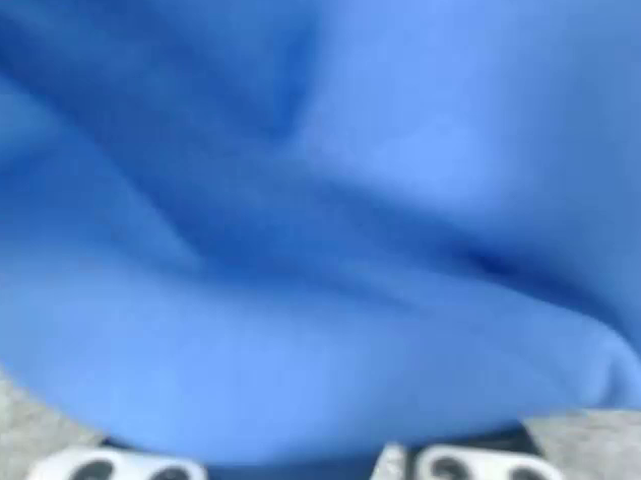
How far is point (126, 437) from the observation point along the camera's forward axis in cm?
8.0

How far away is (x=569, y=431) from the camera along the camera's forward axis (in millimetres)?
145

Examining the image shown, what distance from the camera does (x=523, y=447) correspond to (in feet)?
0.26

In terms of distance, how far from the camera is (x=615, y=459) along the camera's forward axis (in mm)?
149

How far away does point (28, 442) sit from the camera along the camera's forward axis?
143 millimetres

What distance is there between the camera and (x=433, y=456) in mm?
77

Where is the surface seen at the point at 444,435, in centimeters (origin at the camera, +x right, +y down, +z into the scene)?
(2.2, 3.5, 8.2)

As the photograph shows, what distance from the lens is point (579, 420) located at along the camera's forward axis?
14.4 cm

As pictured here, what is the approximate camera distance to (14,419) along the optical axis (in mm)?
140

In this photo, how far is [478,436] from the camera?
83 millimetres
